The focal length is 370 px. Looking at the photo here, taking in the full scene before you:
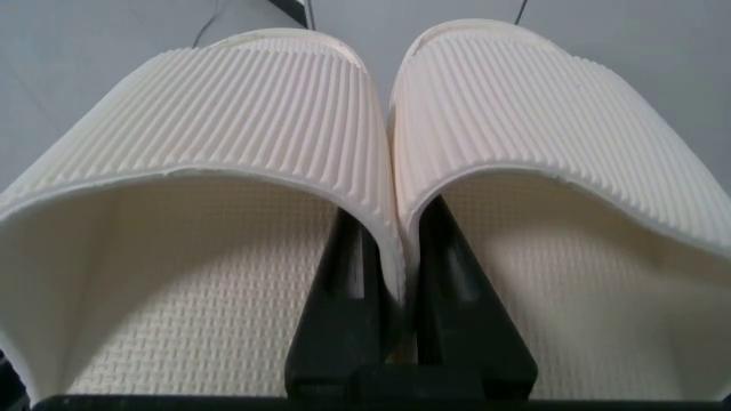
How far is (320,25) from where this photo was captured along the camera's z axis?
0.54m

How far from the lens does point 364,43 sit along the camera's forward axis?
497 millimetres

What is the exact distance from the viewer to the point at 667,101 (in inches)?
10.74

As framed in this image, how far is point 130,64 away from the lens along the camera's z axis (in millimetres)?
1150

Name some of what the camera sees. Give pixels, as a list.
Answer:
- white slippers [388,148]
